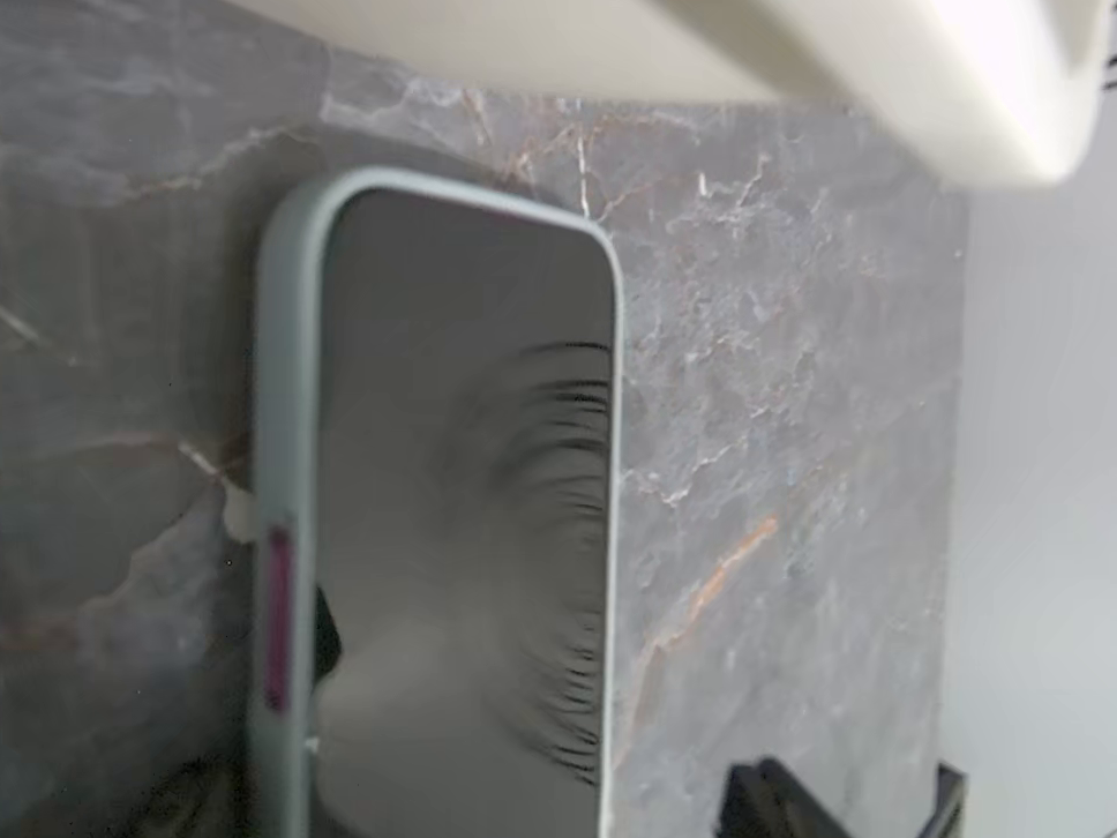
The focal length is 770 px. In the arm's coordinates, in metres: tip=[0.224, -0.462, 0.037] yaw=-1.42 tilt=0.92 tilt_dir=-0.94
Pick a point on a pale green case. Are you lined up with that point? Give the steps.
Pale green case: pixel (454, 553)
Where the gripper would land if lowered vertically: (384, 742)
Error right in the image: about 0.014 m
Error up in the image: about 0.021 m
Image right, in the arm's axes = (cos(yaw), sin(yaw)) = (cos(-1.42), sin(-1.42)) = (0.150, -0.989)
Image up, in the arm's axes = (-sin(yaw), cos(yaw)) = (0.989, 0.150)
Move = error right * image right + error up * image up = 0.014 * (0.150, -0.989) + 0.021 * (0.989, 0.150) = (0.023, -0.011) m
Goal = tip + move = (0.224, -0.462) + (0.023, -0.011) = (0.247, -0.473) m
Length of the move = sqrt(0.023^2 + (-0.011)^2) = 0.025 m
Lined up (within 0.02 m)? 0.025 >= 0.02, so no
